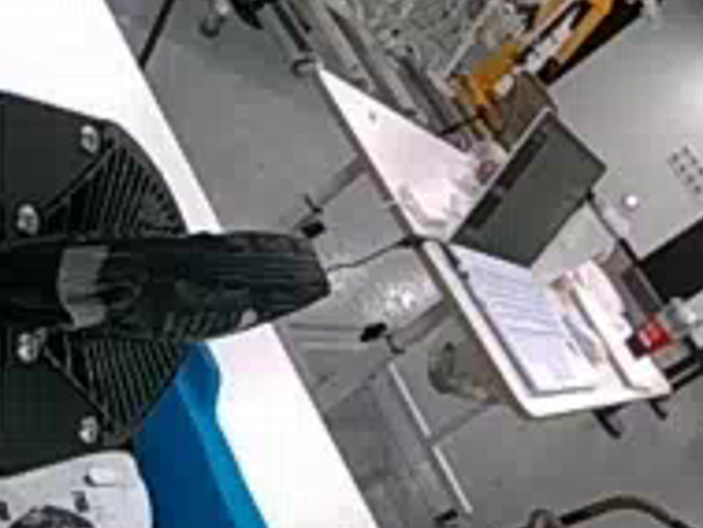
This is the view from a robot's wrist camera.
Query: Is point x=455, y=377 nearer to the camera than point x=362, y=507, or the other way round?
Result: point x=362, y=507
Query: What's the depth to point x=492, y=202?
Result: Close to 1.15 m.
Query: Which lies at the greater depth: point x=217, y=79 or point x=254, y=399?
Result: Point x=217, y=79, by depth.
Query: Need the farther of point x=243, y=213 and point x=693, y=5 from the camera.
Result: Point x=693, y=5 is farther.
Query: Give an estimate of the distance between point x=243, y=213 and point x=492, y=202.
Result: It's about 1.36 m.
